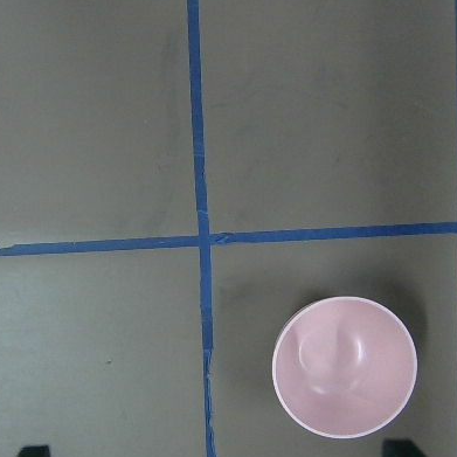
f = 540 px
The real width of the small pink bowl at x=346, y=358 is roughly 4.7 inches.
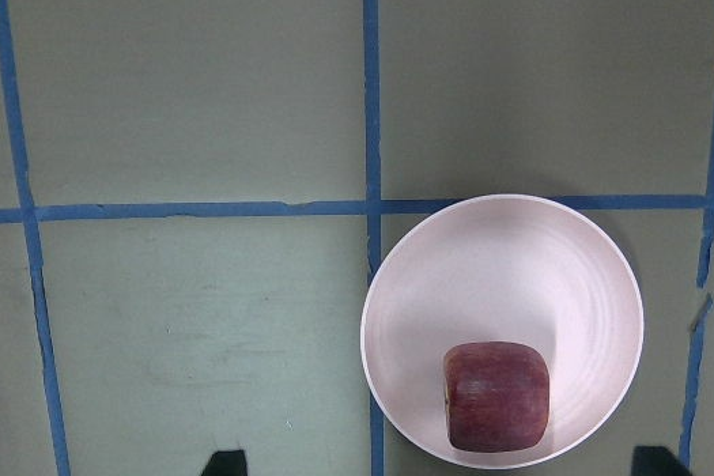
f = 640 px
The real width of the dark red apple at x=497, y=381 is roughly 2.5 inches.
